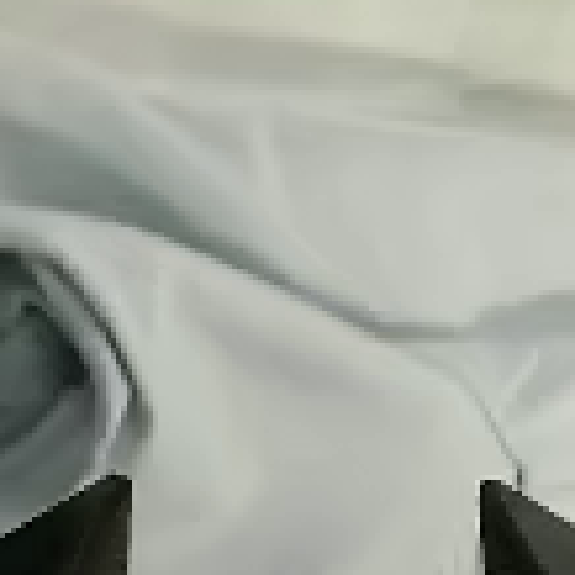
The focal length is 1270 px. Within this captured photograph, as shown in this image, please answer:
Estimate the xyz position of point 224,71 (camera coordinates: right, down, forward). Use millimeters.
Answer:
(-11, -38, 224)

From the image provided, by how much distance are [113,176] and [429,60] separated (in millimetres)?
81

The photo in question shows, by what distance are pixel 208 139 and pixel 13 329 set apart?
4.9 centimetres

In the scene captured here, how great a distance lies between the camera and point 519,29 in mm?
282

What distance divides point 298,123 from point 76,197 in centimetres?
5.1

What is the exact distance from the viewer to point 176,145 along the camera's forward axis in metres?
0.222

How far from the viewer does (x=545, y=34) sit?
29.0 centimetres

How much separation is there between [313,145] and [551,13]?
7.5 centimetres

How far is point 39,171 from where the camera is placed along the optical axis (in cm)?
20.4

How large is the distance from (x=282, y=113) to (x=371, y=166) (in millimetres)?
33

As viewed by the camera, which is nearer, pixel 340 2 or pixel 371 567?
pixel 340 2

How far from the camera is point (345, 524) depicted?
305 millimetres

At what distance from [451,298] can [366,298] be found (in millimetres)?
33

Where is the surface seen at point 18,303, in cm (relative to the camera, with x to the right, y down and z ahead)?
(-4.4, 0.3, 21.1)

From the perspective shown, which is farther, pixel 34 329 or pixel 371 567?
pixel 371 567

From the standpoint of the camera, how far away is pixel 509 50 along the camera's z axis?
0.283 metres

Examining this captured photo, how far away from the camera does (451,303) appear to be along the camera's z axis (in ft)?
1.015

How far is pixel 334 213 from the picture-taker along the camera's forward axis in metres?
0.265

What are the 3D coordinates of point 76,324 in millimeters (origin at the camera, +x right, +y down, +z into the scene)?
(-36, 6, 217)

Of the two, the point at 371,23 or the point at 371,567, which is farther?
the point at 371,567

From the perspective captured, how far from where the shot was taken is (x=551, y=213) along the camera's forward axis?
326 millimetres
